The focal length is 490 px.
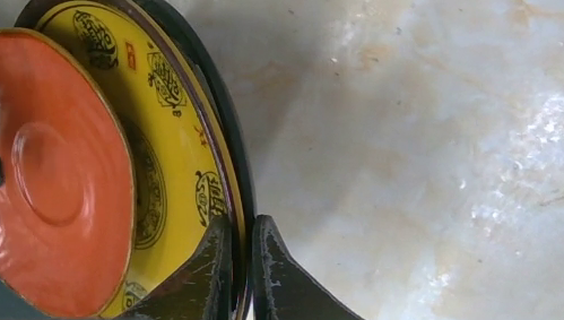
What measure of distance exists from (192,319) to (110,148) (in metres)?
0.099

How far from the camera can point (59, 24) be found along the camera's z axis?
172 millimetres

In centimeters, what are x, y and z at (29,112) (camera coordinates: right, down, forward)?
(-9.4, -1.8, 17.8)

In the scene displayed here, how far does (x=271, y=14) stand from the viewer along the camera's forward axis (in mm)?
223

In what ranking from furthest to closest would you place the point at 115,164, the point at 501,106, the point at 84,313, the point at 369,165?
the point at 369,165
the point at 501,106
the point at 84,313
the point at 115,164

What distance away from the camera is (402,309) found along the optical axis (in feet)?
0.796

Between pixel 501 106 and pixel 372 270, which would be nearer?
pixel 501 106

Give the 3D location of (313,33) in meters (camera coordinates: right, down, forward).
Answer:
(0.014, -0.057, 0.221)

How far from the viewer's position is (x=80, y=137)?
165 millimetres

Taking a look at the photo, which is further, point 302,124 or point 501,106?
point 302,124

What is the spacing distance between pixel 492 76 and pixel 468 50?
1.5cm

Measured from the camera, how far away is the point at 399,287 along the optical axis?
24.0 cm

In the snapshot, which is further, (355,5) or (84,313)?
(355,5)

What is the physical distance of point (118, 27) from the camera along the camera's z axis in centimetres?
15.5

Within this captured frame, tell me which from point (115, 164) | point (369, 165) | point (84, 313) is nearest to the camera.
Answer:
point (115, 164)

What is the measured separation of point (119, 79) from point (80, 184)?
0.040 m

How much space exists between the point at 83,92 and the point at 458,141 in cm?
15.5

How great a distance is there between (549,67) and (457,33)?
39 mm

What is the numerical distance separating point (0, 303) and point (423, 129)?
284mm

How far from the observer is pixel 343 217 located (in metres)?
0.239

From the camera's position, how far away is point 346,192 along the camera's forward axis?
235 mm

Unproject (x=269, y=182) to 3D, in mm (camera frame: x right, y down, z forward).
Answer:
(-6, 11, 244)

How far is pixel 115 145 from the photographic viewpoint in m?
0.156
